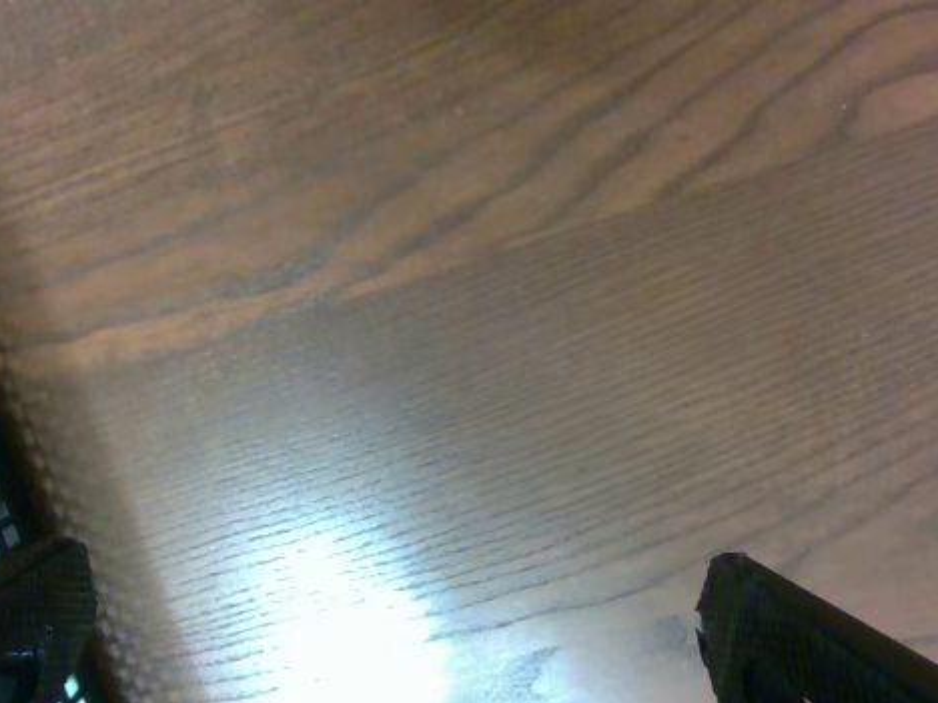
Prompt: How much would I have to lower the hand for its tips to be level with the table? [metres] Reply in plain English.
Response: The drop is 0.192 metres.

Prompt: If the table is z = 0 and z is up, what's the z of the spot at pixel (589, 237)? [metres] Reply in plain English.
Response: It's 0.000 metres up.

